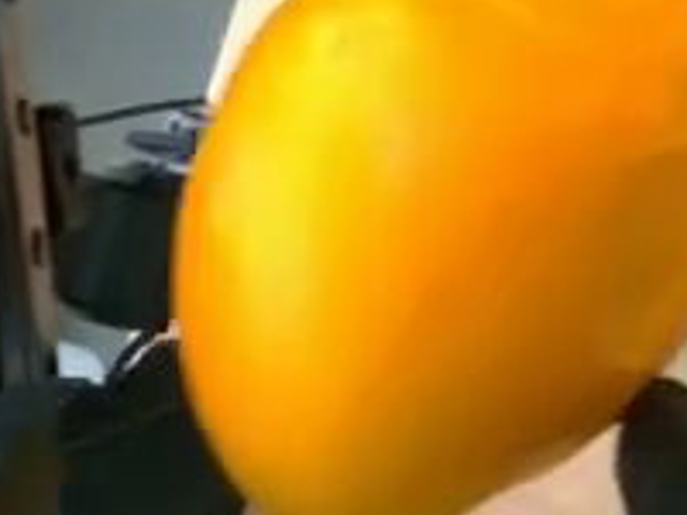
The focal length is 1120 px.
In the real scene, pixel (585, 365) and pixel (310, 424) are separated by 2.3 centimeters, point to point.
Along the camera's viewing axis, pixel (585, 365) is 9.4 centimeters out.
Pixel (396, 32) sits 9.1 centimeters from the camera.
